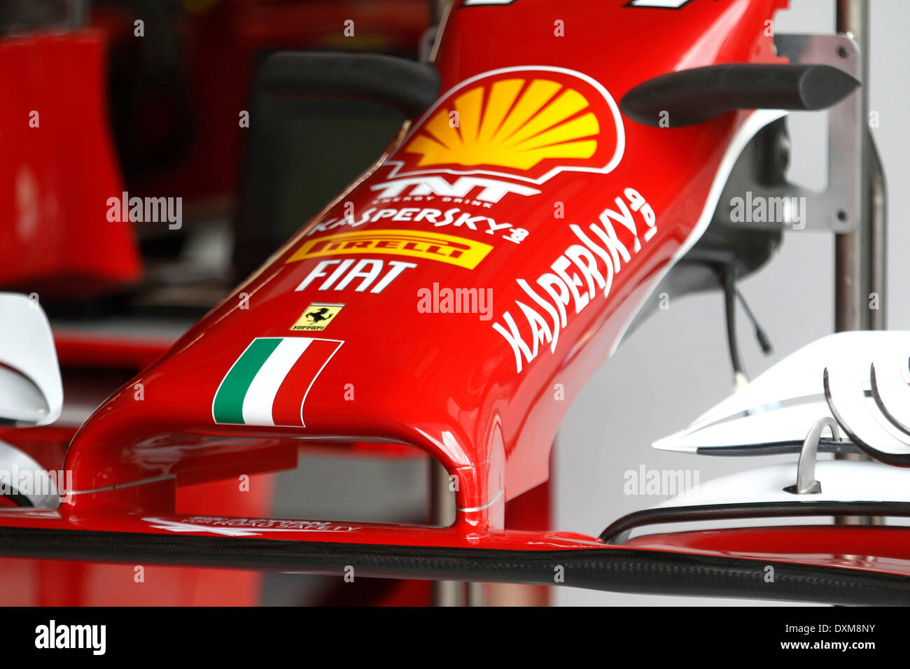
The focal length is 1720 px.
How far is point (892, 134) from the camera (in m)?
2.924
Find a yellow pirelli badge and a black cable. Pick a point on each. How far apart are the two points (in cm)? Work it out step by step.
Yellow pirelli badge: at (397, 247), depth ≈ 199.7 cm
Black cable: at (731, 318), depth ≈ 237.3 cm
Difference in the image plane ≈ 45.6 cm
Depth difference = 237.3 - 199.7 = 37.6 cm
Total distance = √(difference in the image plane² + depth difference²) = √(45.6² + 37.6²) = 59.1 cm
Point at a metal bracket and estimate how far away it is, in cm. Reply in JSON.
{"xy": [840, 149], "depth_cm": 234.3}
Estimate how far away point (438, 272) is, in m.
1.943
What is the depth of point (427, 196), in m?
2.067
